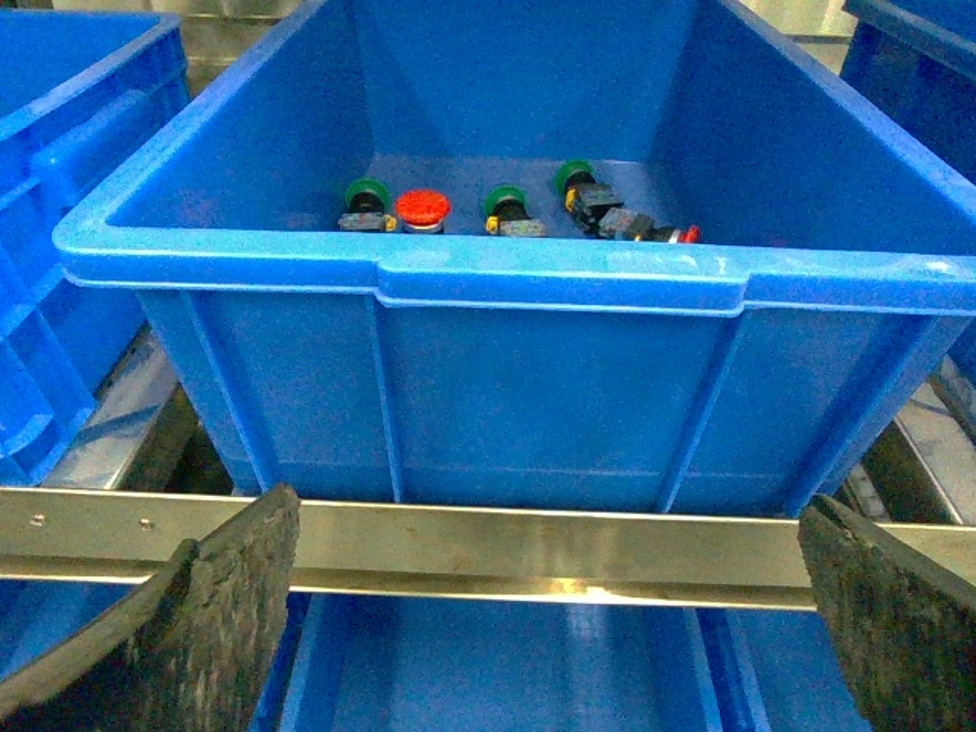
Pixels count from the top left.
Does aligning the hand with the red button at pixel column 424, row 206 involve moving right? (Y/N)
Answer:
N
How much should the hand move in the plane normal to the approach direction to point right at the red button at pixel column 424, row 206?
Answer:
Go 6.0cm left and 6.3cm down.
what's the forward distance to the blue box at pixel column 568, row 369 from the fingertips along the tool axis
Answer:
Around 12.4cm forward.
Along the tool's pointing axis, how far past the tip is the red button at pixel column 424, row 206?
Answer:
Roughly 42.9cm.
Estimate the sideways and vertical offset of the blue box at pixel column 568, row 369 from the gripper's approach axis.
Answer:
You'd move 2.2cm right and 4.5cm down.
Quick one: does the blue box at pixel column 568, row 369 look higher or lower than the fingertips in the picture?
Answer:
In the picture, the blue box at pixel column 568, row 369 appears higher than the fingertips.
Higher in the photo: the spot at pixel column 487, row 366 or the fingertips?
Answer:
In the photo, the spot at pixel column 487, row 366 appears higher than the fingertips.
